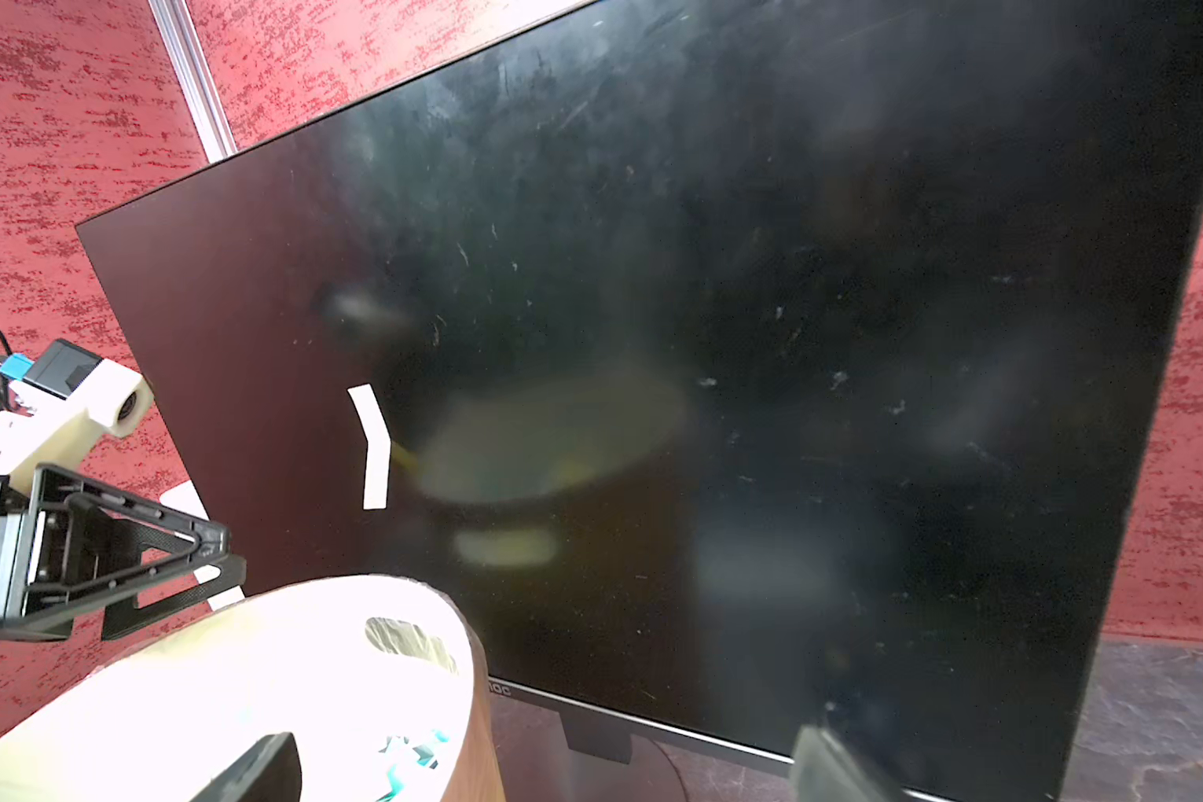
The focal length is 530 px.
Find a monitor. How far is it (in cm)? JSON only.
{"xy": [729, 283], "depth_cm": 21.3}
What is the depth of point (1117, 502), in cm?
18.3
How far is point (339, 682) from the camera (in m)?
0.367
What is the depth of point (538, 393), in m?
0.277
